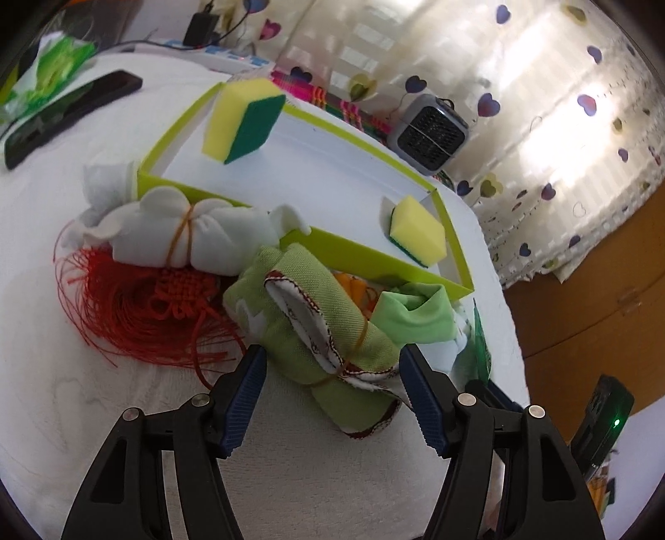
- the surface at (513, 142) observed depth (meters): 0.40
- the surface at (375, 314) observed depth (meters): 0.14
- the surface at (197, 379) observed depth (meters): 0.11
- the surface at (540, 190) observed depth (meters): 0.60
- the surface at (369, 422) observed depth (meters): 0.11
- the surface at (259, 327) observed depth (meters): 0.11
